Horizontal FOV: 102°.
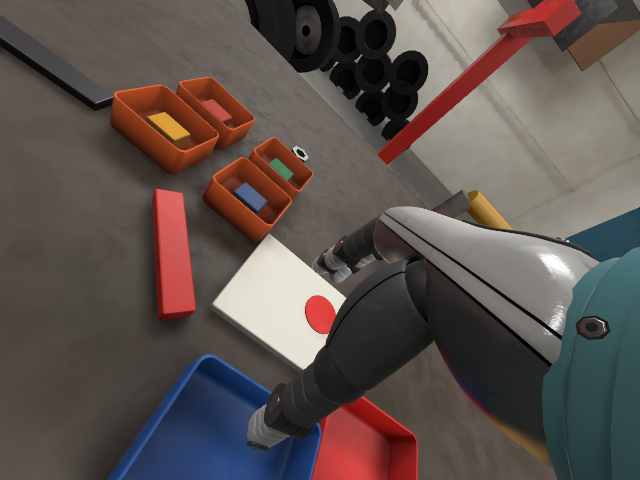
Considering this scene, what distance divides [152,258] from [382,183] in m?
0.639

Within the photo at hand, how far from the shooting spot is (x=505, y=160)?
16.312 feet

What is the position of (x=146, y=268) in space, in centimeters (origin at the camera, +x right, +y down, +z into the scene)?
(-16.9, 2.8, 25.2)

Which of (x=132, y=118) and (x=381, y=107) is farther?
(x=381, y=107)

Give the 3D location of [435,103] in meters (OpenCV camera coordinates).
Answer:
(1.241, -1.466, 2.775)

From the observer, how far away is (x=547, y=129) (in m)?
4.512

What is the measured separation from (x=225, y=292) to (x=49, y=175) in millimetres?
194

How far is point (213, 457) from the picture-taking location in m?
0.210

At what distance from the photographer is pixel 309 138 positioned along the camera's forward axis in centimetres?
61.3

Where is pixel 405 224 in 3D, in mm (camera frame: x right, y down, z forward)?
(35, -6, 106)

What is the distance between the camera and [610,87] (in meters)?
3.989

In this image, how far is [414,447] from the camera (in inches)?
11.45

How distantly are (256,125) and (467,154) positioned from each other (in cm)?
570.7

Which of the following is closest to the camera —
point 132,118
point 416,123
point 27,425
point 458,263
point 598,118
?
point 458,263

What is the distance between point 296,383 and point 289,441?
0.200 m

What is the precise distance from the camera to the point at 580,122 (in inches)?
170.46

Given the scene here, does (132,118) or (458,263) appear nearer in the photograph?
(458,263)

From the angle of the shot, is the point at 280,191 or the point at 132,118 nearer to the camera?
the point at 132,118

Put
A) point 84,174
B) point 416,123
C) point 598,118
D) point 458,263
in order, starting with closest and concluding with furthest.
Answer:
point 458,263, point 84,174, point 416,123, point 598,118

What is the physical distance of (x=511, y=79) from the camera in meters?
4.271

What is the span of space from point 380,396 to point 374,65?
478.1 cm

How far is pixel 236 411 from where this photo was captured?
0.774 feet

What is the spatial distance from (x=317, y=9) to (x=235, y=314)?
3312mm
